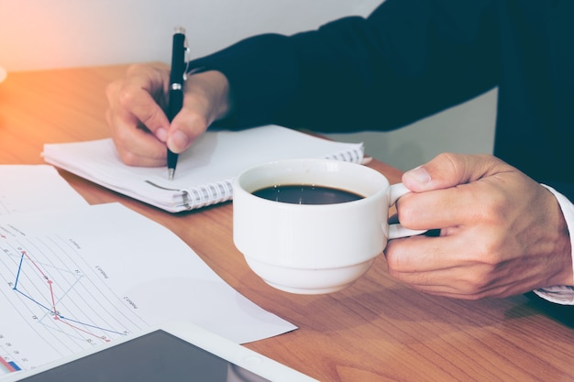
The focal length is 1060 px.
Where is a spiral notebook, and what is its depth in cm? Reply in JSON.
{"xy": [194, 164], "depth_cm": 78.1}
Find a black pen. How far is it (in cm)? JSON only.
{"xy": [175, 87], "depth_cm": 79.8}
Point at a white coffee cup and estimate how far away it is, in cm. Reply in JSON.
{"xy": [314, 227], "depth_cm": 52.3}
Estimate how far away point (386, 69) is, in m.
0.97
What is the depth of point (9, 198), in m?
0.71
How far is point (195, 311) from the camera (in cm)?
57.0
